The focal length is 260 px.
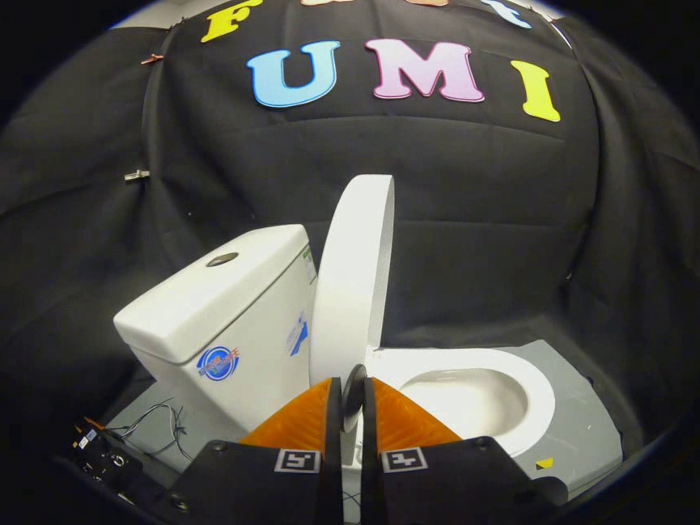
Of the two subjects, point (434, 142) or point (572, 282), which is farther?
point (572, 282)

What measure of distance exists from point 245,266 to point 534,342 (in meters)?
1.069

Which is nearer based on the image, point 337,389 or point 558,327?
point 337,389

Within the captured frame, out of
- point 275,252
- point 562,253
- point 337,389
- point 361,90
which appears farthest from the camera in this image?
point 562,253

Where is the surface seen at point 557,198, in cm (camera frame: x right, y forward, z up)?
(70.3, 67.3, 25.9)

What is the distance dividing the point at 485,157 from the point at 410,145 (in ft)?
0.760

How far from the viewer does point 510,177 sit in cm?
67.9

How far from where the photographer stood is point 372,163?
72.8 cm

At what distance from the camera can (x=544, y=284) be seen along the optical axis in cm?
81.1

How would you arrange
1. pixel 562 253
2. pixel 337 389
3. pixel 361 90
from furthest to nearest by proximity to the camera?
pixel 562 253 → pixel 361 90 → pixel 337 389

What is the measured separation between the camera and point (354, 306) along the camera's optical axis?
138mm

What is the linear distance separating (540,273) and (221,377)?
101.5 cm

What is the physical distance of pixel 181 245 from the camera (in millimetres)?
919

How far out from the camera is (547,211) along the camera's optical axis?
699 mm

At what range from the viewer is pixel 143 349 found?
0.182 meters

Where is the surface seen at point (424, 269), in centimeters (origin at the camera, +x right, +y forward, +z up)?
(24.3, 84.4, -2.6)

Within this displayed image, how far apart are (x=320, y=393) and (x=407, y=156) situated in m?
0.751

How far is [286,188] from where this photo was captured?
0.788 m

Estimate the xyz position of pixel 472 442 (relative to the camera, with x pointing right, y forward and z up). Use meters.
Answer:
(0.041, 0.062, -0.069)

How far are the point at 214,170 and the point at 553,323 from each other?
4.886 feet

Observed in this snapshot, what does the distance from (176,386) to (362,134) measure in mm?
787

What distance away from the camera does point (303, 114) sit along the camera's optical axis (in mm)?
690
